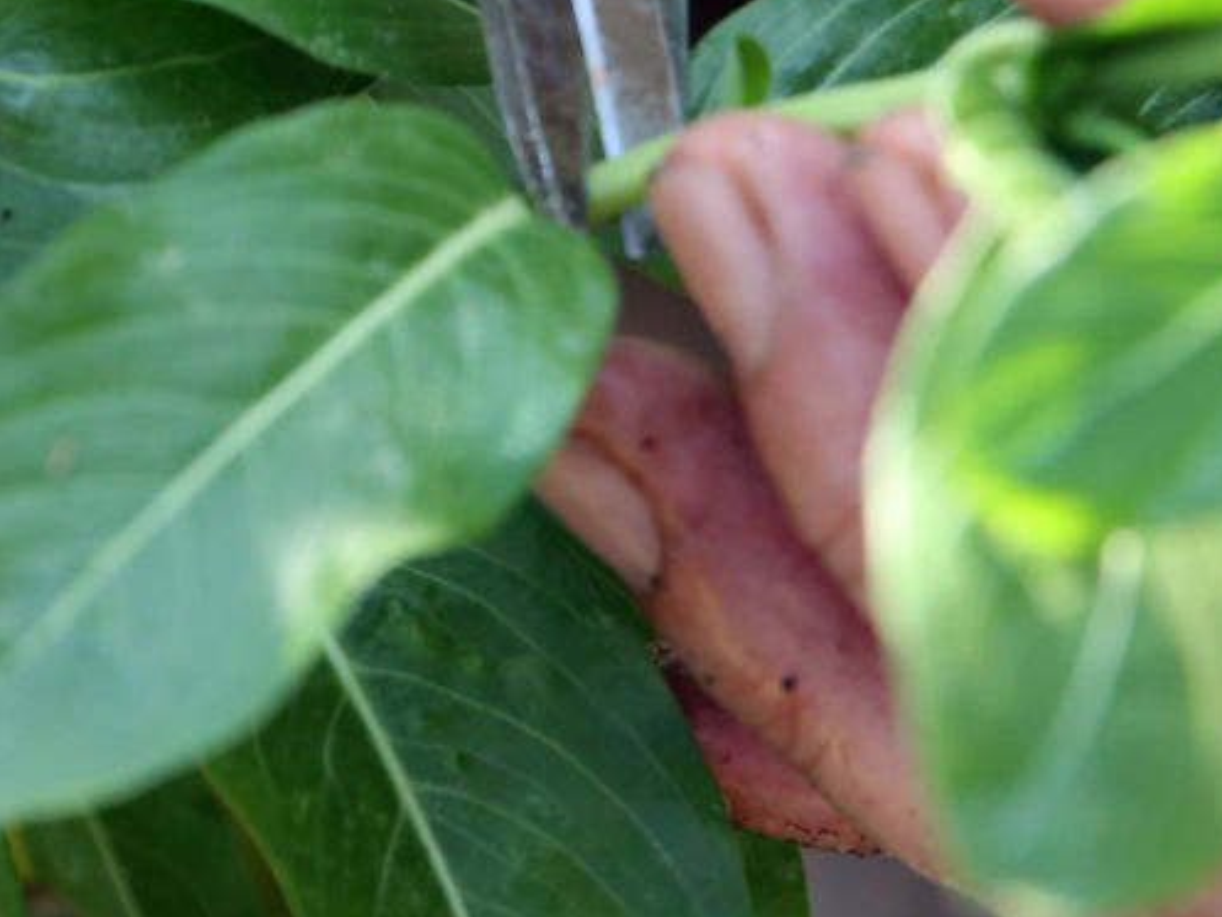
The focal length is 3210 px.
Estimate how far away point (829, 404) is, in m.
0.220
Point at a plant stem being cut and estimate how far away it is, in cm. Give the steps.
Pixel: (805, 109)
Edge pixels: (588, 192), (930, 74)
Span in pixels = √((930 - 588)² + (192 - 74)²) = 362 px
Real span ≈ 2.7 cm
Distance from the camera = focal length · real span / span in pixels = 3210 · 2.7 / 362 = 23.9 cm
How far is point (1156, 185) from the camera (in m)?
0.187
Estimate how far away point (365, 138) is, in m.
0.218
